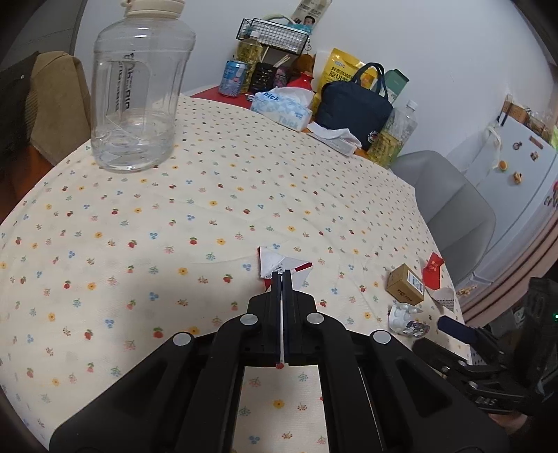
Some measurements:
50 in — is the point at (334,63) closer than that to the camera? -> Yes.
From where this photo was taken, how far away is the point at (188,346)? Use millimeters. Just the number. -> 60
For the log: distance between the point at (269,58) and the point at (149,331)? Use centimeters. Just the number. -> 84.5
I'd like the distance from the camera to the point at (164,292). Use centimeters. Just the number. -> 13.8
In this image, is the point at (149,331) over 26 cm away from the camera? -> No.
